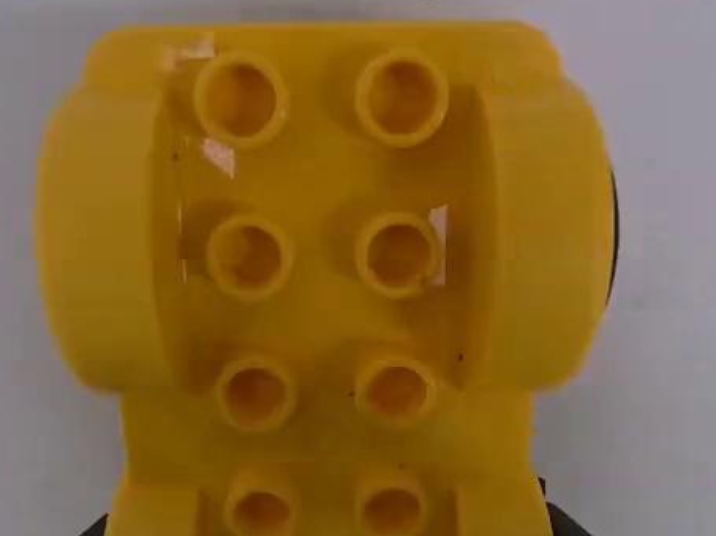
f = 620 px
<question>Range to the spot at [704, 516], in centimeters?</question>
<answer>10.7 cm</answer>
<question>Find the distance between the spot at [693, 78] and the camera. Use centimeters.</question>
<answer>8.9 cm</answer>
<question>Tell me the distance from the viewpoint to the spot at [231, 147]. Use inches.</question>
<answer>2.6 in</answer>
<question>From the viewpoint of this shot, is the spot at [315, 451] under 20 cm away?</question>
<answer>Yes</answer>
